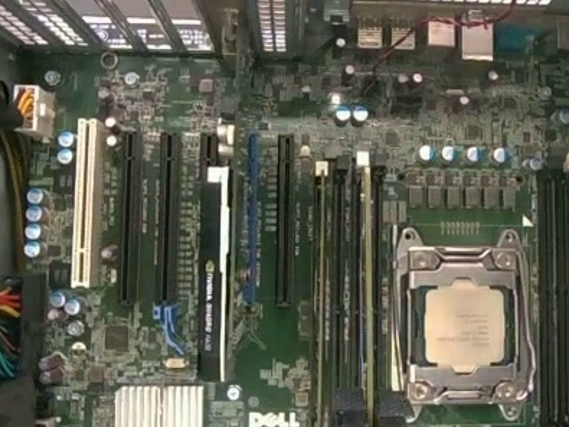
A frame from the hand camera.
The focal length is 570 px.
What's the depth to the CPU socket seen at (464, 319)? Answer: Roughly 29.7 cm.
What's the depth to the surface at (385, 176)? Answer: Roughly 30.1 cm.
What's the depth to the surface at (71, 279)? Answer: Roughly 29.5 cm.
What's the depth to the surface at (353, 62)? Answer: Roughly 31.2 cm.
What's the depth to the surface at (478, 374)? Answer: Roughly 29.7 cm.
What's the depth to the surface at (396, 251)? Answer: Roughly 30.3 cm.
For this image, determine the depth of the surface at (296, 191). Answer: Roughly 30.8 cm.
